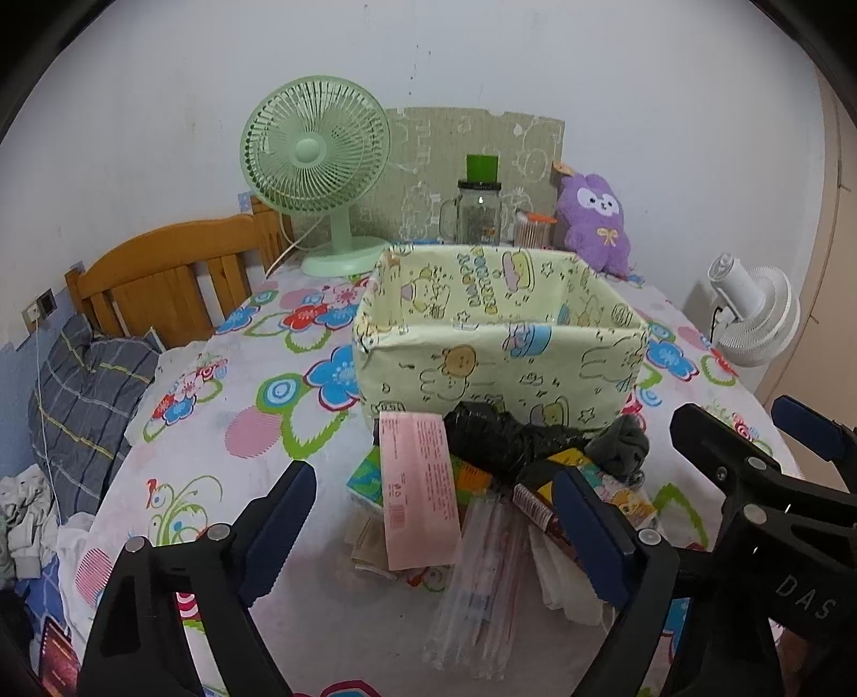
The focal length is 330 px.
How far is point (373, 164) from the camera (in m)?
0.388
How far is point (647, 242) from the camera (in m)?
0.624
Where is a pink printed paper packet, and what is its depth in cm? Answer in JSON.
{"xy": [420, 483], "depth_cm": 17.4}
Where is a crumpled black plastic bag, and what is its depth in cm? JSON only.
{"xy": [497, 436], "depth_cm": 19.5}
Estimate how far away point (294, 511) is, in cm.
9.0
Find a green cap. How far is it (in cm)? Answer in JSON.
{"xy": [482, 168], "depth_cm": 44.8}
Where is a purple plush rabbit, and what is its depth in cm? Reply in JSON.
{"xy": [592, 219], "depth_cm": 50.0}
